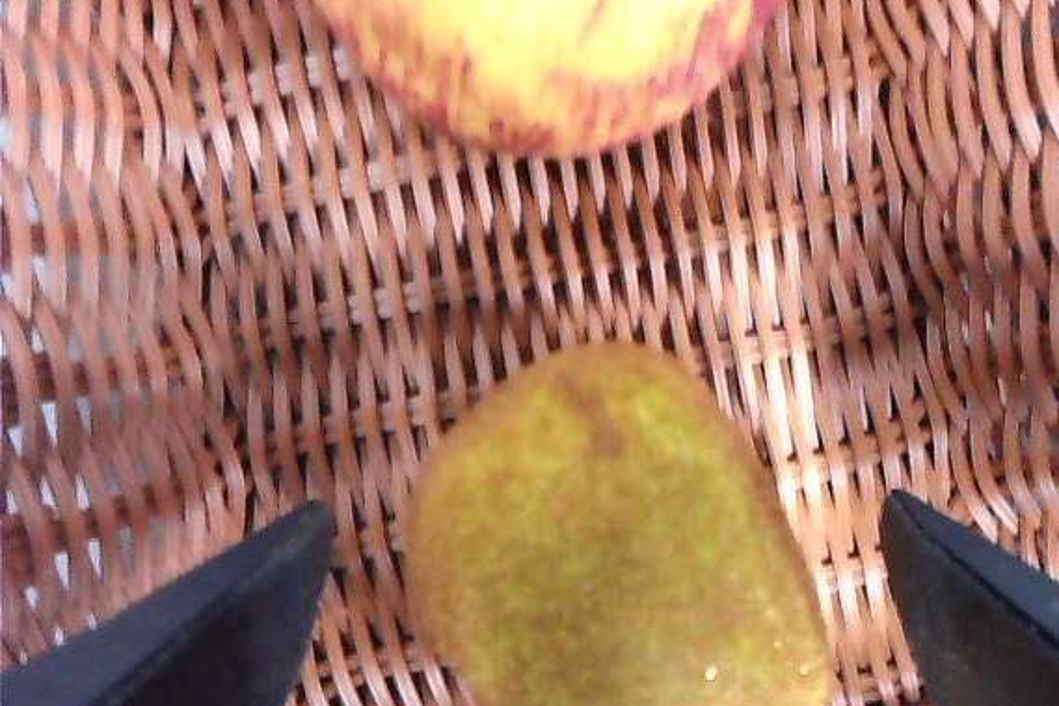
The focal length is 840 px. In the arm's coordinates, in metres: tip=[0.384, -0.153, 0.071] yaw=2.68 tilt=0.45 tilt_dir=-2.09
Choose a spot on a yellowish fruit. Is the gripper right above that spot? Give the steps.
Yellowish fruit: pixel (615, 559)
Where the gripper would land: (616, 519)
Error right in the picture ≈ 0.000 m
Error up in the picture ≈ -0.004 m
Picture right, in the arm's axes = (cos(yaw), sin(yaw)) = (cos(2.68), sin(2.68)) = (-0.895, 0.445)
Picture up, in the arm's axes = (-sin(yaw), cos(yaw)) = (-0.445, -0.895)
Move = error right × picture right + error up × picture up = 0.000 × (-0.895, 0.445) + (-0.004) × (-0.445, -0.895) = (0.002, 0.004) m
Target = tip + move = (0.384, -0.153) + (0.002, 0.004) = (0.386, -0.149) m
Distance to move = √(0.002² + 0.004²) = 0.004 m
Lined up (within 0.02 m)? 0.004 < 0.02, so yes
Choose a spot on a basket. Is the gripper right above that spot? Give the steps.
Basket: pixel (968, 241)
Where the gripper would land: (616, 519)
Error right in the picture ≈ 0.063 m
Error up in the picture ≈ 0.045 m
Picture right, in the arm's axes = (cos(yaw), sin(yaw)) = (cos(2.68), sin(2.68)) = (-0.895, 0.445)
Picture up, in the arm's axes = (-sin(yaw), cos(yaw)) = (-0.445, -0.895)
Move = error right × picture right + error up × picture up = 0.063 × (-0.895, 0.445) + 0.045 × (-0.445, -0.895) = (-0.076, -0.012) m
Target = tip + move = (0.384, -0.153) + (-0.076, -0.012) = (0.308, -0.165) m
Distance to move = √((-0.076)² + (-0.012)²) = 0.077 m
Lined up (within 0.02 m)? 0.077 ≥ 0.02, so no
